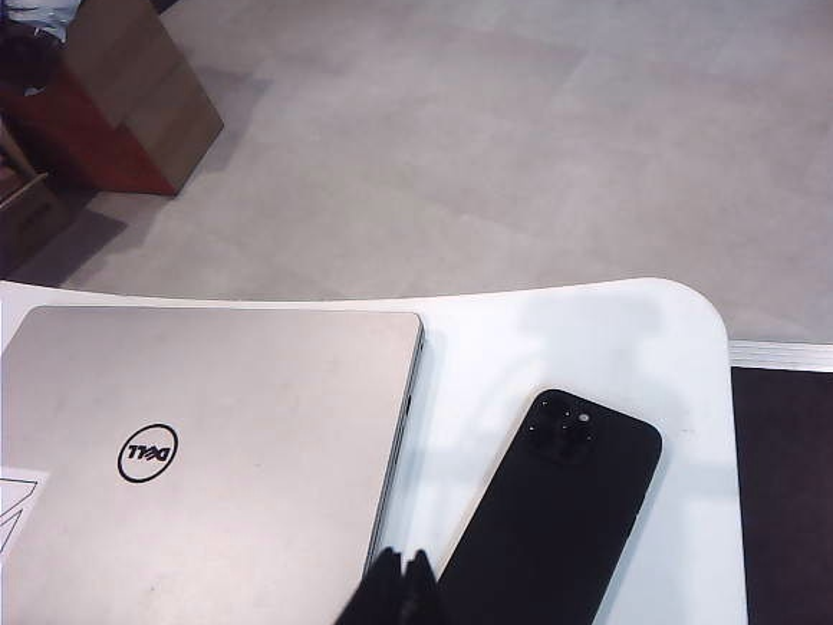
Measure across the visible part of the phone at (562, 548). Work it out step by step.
Real span ≈ 8.0 cm
Edges: (474, 511), (614, 571)
Span in pixels = √((614 - 474)² + (571 - 511)²) = 152 px
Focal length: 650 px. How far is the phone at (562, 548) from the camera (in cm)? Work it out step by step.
Depth = focal length · real span / span in pixels = 650 · 8.0 / 152 = 34.2 cm
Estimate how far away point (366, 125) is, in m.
1.746
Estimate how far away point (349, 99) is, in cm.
182.6
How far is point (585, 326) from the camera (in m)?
0.438
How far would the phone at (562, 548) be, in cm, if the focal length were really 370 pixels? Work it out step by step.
Depth = focal length · real span / span in pixels = 370 · 8.0 / 152 = 19.5 cm
